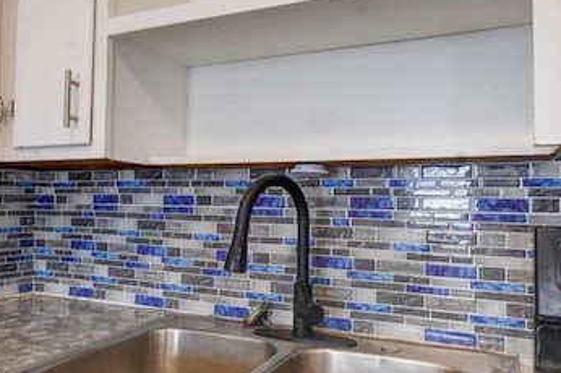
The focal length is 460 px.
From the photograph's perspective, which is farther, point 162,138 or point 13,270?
point 13,270

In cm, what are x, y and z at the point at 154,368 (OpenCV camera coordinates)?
(-30, 44, 111)

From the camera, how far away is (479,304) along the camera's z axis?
0.96m

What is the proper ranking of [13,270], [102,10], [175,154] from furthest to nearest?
[13,270]
[175,154]
[102,10]

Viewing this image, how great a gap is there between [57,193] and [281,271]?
813mm

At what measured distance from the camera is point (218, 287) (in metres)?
1.24

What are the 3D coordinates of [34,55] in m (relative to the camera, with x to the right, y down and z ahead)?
(-0.58, -0.31, 1.12)

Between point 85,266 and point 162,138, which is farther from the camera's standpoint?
point 85,266

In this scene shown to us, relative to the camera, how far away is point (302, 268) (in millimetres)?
1019

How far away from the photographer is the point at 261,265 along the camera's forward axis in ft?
3.88

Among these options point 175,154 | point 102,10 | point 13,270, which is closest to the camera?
point 102,10

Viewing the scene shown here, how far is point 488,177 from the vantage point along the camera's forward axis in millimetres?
970

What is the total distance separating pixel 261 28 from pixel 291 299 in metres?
0.64

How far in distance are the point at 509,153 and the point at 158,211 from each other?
0.92 meters

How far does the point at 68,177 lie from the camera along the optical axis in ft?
4.86

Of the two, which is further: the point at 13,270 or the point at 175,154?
the point at 13,270

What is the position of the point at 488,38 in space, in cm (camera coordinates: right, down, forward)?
(45, -32, 99)

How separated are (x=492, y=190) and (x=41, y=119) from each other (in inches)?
40.3

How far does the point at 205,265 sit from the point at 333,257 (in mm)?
364

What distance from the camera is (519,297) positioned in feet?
3.05

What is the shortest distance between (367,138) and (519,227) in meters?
0.38

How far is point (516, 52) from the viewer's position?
959 mm

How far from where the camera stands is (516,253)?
36.9 inches
